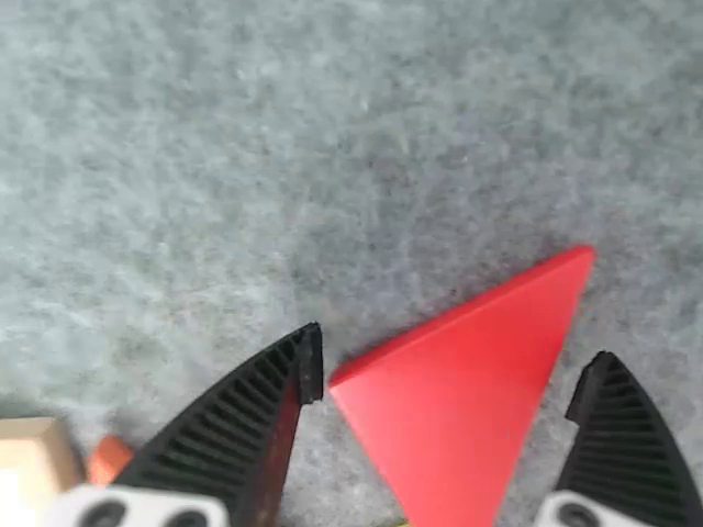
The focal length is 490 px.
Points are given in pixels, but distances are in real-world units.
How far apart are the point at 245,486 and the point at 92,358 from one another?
0.073 metres

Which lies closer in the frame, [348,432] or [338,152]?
[338,152]

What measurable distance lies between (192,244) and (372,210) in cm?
4.5

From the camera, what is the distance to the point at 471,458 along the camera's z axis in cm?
13.0

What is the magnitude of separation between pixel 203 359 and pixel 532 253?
0.288ft

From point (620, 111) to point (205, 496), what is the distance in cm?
11.3

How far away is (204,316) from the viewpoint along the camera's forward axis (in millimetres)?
126

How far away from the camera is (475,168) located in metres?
0.115

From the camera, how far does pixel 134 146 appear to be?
11.5 centimetres

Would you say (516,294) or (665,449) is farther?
(516,294)

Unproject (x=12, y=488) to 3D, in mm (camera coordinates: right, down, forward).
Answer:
(-95, 61, 133)

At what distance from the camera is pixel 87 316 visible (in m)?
0.127

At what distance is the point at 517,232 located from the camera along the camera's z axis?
11.9 cm

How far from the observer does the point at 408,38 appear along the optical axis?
0.352 feet

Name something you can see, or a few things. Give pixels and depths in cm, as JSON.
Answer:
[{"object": "red triangle", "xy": [467, 384], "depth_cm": 12.2}]

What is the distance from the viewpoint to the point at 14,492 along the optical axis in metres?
0.134

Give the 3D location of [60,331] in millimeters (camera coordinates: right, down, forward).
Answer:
(-78, 17, 128)
